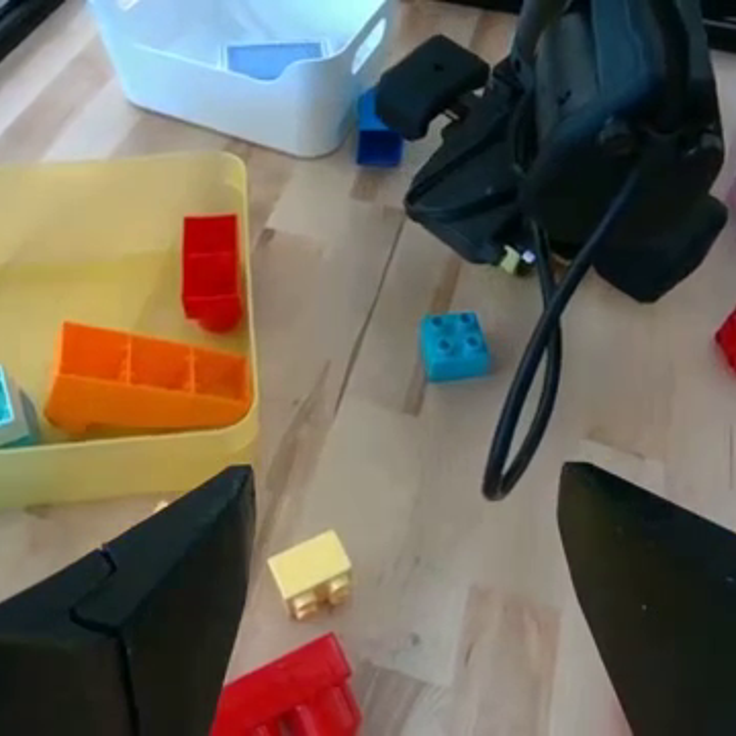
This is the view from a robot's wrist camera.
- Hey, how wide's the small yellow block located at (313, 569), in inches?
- 1.3in
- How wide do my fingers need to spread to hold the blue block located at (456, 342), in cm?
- 3.7cm
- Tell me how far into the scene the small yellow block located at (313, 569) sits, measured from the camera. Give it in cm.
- 28.3cm
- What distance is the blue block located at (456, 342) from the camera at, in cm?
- 36.7cm
